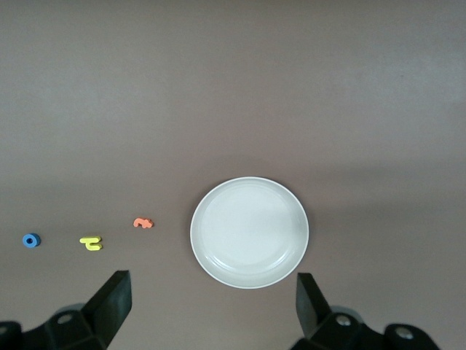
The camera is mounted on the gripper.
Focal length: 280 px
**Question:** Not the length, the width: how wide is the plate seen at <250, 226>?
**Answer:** approximately 19.8 cm

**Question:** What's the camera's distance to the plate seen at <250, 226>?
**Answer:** approximately 48.9 cm

